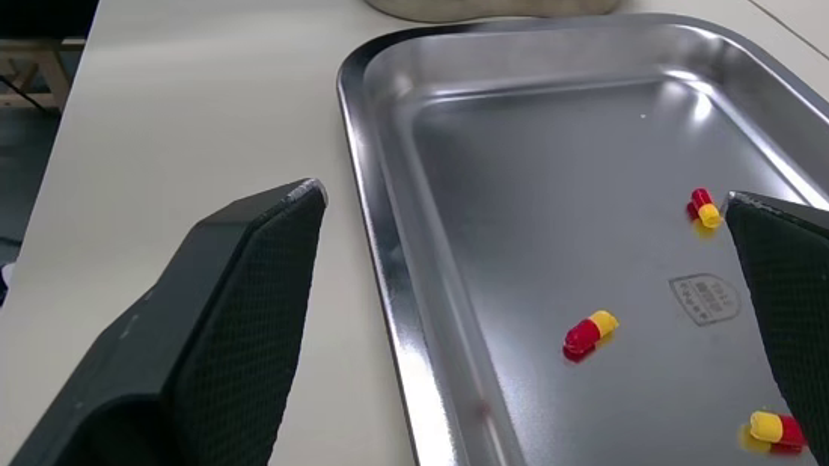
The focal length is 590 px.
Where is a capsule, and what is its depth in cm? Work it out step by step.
Pixel: (600, 324)
Opposite edges: (566, 351), (611, 313)
Size in pixels = sqrt((611 - 566)^2 + (351 - 313)^2) = 59 px
True size ≈ 1.9 cm
Depth = focal length * true size / size in pixels = 590 * 1.9 / 59 = 19.0 cm
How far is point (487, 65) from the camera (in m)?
0.282
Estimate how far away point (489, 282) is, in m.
0.204
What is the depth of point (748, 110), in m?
0.290
